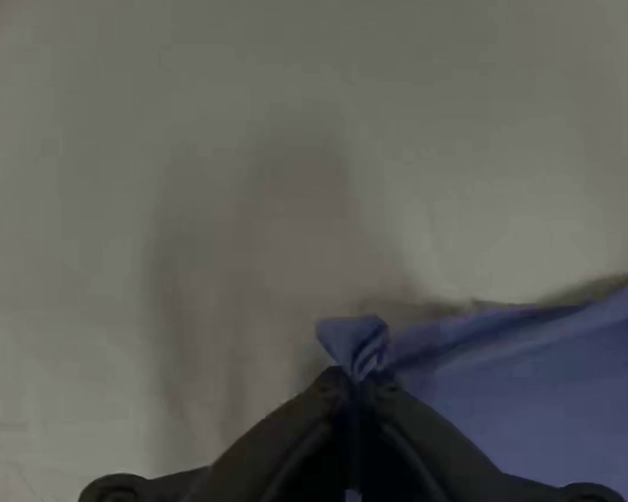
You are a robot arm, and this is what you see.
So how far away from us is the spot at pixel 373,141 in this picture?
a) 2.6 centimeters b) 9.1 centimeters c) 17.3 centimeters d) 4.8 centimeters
c

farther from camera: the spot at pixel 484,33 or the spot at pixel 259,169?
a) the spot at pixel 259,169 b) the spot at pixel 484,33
b

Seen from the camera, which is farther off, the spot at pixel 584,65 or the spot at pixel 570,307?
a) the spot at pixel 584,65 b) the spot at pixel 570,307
a

